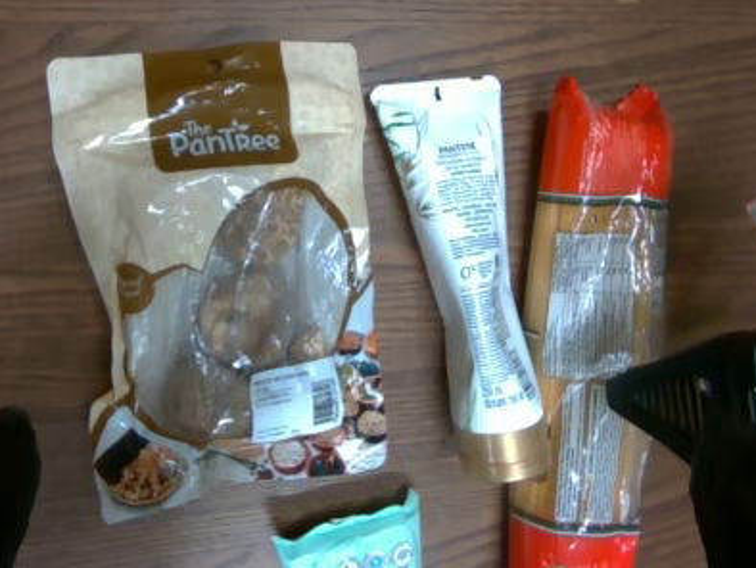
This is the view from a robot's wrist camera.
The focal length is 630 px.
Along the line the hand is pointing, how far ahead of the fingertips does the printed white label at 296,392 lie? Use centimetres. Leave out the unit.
17.6
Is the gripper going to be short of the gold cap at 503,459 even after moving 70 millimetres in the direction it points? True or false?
true
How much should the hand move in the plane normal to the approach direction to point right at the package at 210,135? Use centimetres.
left: 7.0, then down: 2.1
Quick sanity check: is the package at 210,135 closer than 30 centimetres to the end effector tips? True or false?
true
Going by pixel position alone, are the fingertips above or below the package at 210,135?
below
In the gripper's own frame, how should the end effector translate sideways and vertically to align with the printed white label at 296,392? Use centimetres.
left: 3.0, then down: 14.4
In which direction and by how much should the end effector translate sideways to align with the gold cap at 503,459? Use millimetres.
right: 74
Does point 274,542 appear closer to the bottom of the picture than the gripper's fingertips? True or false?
true
